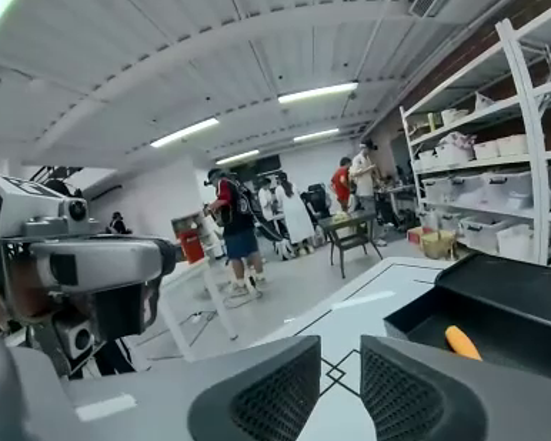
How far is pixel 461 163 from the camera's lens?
1.603 meters

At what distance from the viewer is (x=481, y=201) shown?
4.582ft

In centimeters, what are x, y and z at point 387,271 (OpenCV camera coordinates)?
(31.3, 14.9, 54.4)

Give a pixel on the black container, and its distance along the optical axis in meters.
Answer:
[526, 301], 0.149 meters

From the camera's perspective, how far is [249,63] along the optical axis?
8.753ft

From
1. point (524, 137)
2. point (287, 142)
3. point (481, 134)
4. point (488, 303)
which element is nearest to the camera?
point (488, 303)

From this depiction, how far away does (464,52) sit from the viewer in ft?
5.311

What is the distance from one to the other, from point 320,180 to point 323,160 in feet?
1.727

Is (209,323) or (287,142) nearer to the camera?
(209,323)

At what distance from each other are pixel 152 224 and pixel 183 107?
3.530 meters

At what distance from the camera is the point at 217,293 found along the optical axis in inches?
72.96

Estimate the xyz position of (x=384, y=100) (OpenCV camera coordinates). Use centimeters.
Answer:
(244.0, -294.6, 432.0)

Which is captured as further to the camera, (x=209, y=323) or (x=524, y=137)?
(x=209, y=323)

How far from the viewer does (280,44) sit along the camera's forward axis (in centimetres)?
235.6

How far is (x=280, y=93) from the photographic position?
3700 millimetres

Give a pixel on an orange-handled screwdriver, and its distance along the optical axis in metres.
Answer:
[461, 341], 0.192 metres

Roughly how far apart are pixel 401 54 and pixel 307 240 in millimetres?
3644

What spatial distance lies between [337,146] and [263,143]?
192.0 centimetres

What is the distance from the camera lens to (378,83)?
346.5 cm
